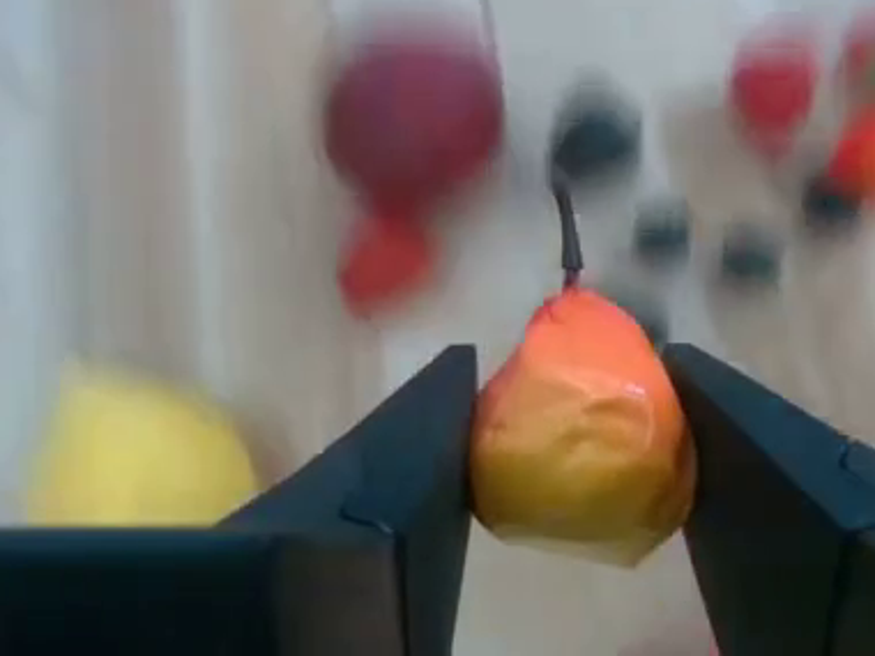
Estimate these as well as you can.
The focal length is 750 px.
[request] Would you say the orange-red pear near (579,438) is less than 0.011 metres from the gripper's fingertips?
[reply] no
